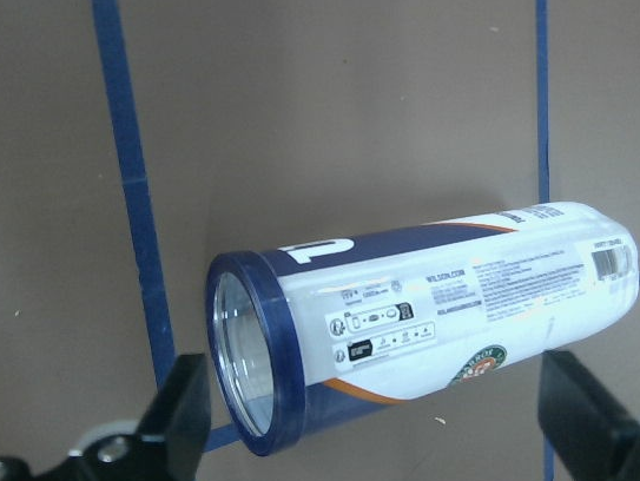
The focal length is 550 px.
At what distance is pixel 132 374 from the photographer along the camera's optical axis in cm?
23.7

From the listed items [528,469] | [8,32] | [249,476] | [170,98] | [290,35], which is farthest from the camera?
[528,469]

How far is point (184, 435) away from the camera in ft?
0.405

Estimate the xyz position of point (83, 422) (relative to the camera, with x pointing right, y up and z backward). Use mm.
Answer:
(-97, -75, -230)

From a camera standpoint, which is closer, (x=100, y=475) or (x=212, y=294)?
(x=100, y=475)

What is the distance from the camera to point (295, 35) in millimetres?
248

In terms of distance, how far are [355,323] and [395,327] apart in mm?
17

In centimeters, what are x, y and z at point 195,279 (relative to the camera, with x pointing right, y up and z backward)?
(-5.5, -1.7, -24.3)

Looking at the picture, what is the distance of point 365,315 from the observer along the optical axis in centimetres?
19.8

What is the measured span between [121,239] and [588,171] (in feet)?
0.961

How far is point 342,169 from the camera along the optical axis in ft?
0.887

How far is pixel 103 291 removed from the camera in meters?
0.226

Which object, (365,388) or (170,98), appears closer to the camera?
(365,388)

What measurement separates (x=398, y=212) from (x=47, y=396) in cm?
18.1

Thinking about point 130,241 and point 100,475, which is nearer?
point 100,475

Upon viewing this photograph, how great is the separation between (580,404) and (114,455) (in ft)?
0.311

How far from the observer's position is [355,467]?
30.1 centimetres

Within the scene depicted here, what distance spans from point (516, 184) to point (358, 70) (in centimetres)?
12.7

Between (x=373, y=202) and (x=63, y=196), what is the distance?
143 millimetres

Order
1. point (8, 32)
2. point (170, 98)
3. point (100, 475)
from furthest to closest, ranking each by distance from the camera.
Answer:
point (170, 98) → point (8, 32) → point (100, 475)

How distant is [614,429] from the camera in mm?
106

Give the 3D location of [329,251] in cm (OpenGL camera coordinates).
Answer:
(0.4, -0.4, -21.4)

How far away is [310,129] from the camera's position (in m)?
0.259
